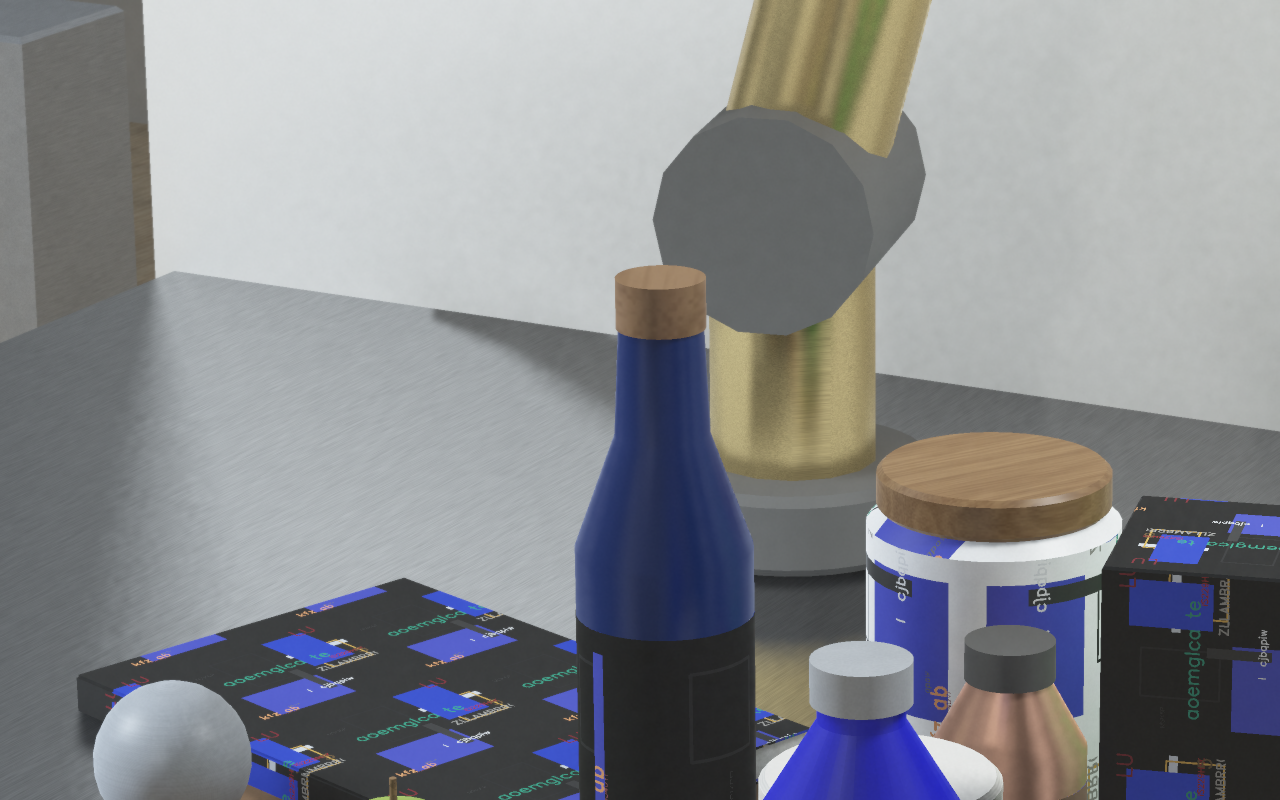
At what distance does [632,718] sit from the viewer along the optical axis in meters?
1.567

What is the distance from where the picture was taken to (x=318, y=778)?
1.718 metres

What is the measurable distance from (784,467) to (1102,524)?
367mm

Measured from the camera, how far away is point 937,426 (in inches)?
85.21

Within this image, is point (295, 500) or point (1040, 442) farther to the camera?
point (295, 500)

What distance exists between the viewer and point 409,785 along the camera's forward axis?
5.606 feet

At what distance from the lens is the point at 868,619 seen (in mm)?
1646

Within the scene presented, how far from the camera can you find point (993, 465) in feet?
5.369

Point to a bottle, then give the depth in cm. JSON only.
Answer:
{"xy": [664, 572], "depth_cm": 155.0}

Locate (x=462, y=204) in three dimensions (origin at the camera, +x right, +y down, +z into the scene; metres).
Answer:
(-0.088, -0.097, 2.341)

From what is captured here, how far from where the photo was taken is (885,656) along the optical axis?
135.6cm

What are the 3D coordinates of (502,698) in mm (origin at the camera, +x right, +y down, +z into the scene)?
(-52, 113, 1792)

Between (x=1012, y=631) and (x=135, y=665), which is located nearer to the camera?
(x=1012, y=631)

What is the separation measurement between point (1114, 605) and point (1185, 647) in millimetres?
24

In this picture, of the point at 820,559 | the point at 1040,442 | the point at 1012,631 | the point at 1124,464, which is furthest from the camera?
the point at 1124,464

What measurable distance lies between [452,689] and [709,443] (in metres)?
0.276

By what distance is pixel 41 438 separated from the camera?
216.8 centimetres

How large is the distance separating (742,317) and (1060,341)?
0.291 metres
